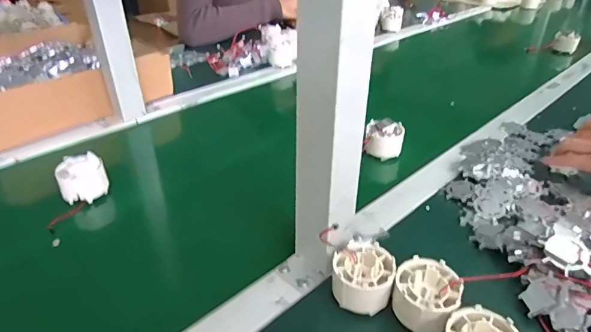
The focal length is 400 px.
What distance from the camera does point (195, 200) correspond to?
794mm

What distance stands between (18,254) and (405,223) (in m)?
0.64

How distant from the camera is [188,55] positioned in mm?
985

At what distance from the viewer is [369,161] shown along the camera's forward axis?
1.870 ft

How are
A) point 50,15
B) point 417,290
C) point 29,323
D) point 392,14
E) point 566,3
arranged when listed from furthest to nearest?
point 566,3 > point 50,15 > point 392,14 > point 29,323 > point 417,290

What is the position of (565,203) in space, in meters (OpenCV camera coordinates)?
(0.309, 0.043, 0.461)

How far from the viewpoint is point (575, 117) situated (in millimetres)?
705

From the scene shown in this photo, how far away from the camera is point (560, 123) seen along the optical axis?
69.6cm

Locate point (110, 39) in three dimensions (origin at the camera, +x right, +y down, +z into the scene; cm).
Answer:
(-27.5, -18.8, 59.8)

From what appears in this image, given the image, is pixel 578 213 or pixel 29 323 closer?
pixel 578 213

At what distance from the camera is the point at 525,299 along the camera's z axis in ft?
1.12

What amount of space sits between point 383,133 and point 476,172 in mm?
130

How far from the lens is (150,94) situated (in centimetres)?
73.9

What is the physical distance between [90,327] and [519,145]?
2.629ft

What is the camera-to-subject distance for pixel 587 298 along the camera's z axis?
32.6cm

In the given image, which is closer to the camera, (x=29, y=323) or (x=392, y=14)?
(x=29, y=323)

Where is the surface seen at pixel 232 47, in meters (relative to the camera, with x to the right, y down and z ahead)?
(-0.147, -0.280, 0.946)

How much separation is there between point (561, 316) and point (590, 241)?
86mm

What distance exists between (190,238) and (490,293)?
1.971 ft

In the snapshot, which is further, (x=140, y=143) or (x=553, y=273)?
(x=140, y=143)

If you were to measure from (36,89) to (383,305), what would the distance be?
0.58m

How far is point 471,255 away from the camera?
0.41 meters

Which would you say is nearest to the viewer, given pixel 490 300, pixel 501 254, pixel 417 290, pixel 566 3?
pixel 417 290
